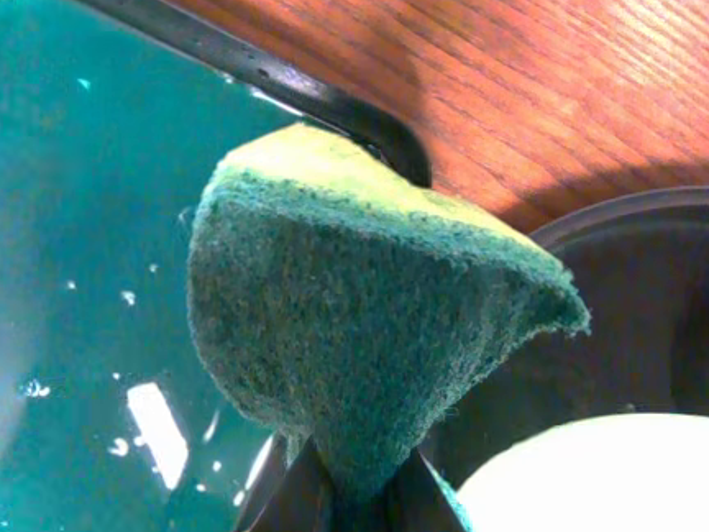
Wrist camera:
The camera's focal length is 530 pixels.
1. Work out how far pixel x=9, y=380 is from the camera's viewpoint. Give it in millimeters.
220
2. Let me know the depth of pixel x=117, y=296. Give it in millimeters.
222
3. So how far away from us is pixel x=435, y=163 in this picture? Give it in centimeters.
23.8
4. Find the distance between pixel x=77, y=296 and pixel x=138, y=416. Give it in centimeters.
5.7
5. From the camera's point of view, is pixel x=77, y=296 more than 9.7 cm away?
yes
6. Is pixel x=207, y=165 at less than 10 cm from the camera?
no
